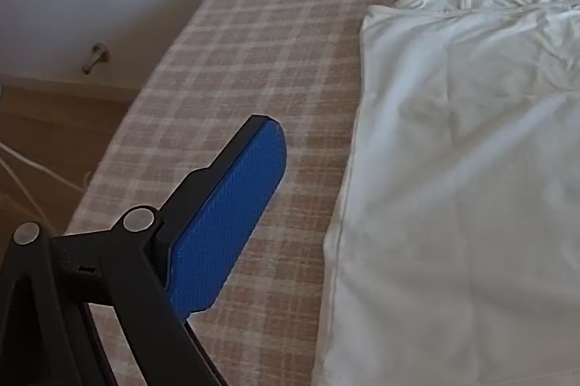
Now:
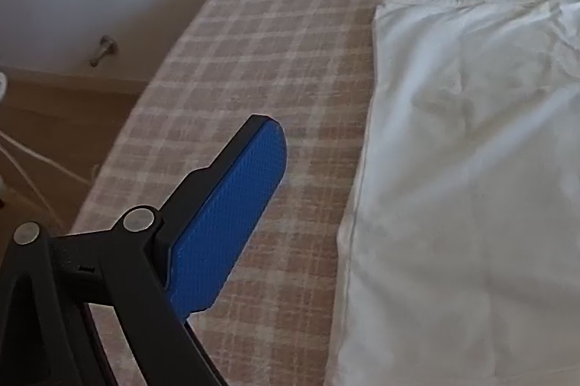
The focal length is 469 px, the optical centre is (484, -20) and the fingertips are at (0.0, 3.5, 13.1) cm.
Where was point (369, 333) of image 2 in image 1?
[356, 339]
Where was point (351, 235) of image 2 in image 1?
[337, 243]
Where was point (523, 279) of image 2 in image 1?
[507, 287]
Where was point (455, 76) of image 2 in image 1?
[441, 86]
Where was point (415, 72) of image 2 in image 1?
[402, 82]
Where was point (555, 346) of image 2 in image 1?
[539, 353]
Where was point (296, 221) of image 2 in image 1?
[284, 229]
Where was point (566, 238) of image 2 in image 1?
[550, 246]
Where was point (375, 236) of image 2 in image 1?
[362, 243]
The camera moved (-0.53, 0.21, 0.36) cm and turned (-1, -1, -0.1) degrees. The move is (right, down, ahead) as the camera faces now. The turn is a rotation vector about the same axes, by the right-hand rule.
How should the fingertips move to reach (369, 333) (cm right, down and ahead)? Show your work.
In image 1: (356, 339)
Lens distortion: too large to triangulate
Depth ≈ 19.6 cm
Right of the camera ≈ -6.2 cm
Down from the camera ≈ 19.2 cm
Offset = (right, down, depth) - fingertips = (-6.2, 19.2, 19.6) - (0.0, 3.5, 13.1) = (-6.2, 15.7, 6.5) cm
Between the fingers? no
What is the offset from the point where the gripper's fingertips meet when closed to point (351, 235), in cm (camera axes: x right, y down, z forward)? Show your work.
In image 1: (337, 243)
Lens distortion: too large to triangulate
Depth ≈ 25.6 cm
Right of the camera ≈ -8.4 cm
Down from the camera ≈ 16.1 cm
Offset = (right, down, depth) - fingertips = (-8.4, 16.1, 25.6) - (0.0, 3.5, 13.1) = (-8.4, 12.6, 12.5) cm
Between the fingers? no
